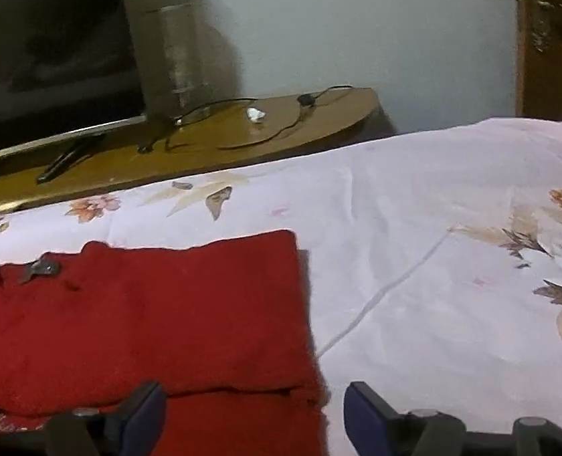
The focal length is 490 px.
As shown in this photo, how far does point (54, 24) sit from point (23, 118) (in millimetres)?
213

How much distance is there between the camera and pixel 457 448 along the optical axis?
0.079 m

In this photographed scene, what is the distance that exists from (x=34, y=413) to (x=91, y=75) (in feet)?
2.668

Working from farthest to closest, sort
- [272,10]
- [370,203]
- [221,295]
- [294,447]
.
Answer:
[272,10]
[370,203]
[221,295]
[294,447]

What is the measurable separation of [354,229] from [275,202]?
95 mm

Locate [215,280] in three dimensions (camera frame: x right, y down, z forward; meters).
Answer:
(-0.047, 0.038, 0.356)

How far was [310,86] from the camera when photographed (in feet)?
4.107

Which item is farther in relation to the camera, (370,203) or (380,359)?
(370,203)

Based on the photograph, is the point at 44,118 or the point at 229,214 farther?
the point at 44,118

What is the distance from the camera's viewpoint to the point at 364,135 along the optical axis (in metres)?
1.292

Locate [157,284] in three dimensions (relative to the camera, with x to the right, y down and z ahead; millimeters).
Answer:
(-93, 42, 364)

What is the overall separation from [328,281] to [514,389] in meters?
0.161

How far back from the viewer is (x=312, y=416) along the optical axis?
24.6 cm

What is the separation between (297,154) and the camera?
905 millimetres

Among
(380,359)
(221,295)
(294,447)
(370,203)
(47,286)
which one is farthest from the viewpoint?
(370,203)

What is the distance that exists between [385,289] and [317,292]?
50mm

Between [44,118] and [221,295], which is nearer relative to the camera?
[221,295]

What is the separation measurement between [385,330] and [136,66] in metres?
0.809

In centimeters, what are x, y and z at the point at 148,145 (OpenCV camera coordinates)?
(-26.9, -17.3, 99.1)

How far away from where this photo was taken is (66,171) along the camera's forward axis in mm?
946

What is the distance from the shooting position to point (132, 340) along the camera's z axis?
0.310m

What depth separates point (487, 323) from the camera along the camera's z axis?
306 mm

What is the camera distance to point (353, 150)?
596 mm
